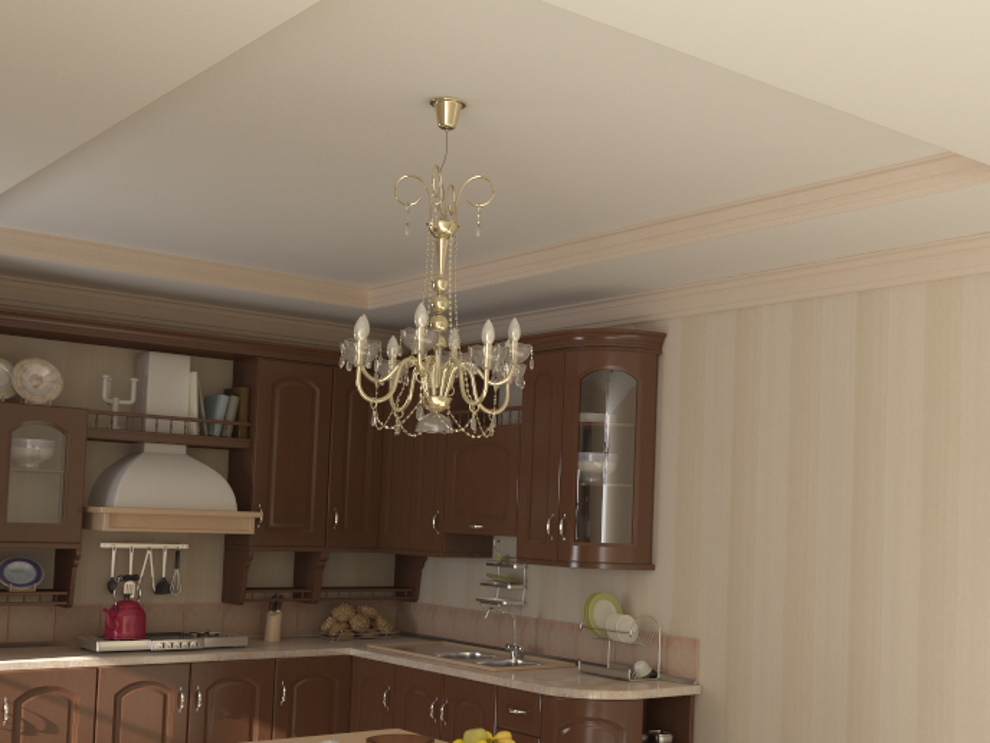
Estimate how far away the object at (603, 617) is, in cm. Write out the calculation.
Endpoints: (595, 593), (607, 637)
Real span ≈ 19.7 cm
Span in the image = √((607 - 595)² + (637 - 593)²) = 46 px
Focal length ≈ 1280 px
Depth = focal length × real span / span in the image = 1280 × 19.7 / 46 = 548.2 cm
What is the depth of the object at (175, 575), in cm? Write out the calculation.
Endpoints: (175, 549), (175, 595)
Real span ≈ 22.3 cm
Span in the image = 595 - 549 = 46 px
Depth = focal length × real span / span in the image = 1280 × 22.3 / 46 = 620.5 cm
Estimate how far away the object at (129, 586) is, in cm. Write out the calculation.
Endpoints: (134, 546), (128, 595)
Real span ≈ 23.7 cm
Span in the image = √((134 - 128)² + (595 - 546)²) = 49 px
Depth = focal length × real span / span in the image = 1280 × 23.7 / 49 = 619.1 cm
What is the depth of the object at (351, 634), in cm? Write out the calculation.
Endpoints: (331, 633), (386, 637)
Real span ≈ 28.9 cm
Span in the image = √((386 - 331)² + (637 - 633)²) = 55 px
Depth = focal length × real span / span in the image = 1280 × 28.9 / 55 = 672.6 cm
